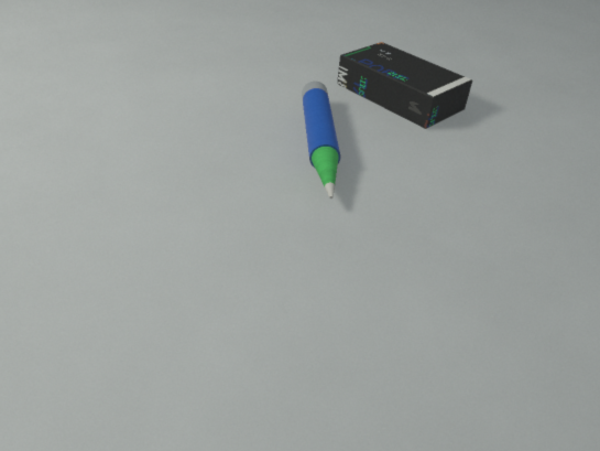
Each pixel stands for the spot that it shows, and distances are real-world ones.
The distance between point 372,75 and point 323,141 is 8.6cm.
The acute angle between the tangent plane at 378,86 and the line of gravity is 0 degrees.
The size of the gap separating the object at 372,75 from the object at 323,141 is 2.7cm.
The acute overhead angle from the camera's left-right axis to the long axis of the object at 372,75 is 48 degrees.
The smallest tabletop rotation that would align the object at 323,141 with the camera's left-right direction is 87 degrees.
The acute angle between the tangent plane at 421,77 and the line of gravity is 90 degrees.
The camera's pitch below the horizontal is 40 degrees.
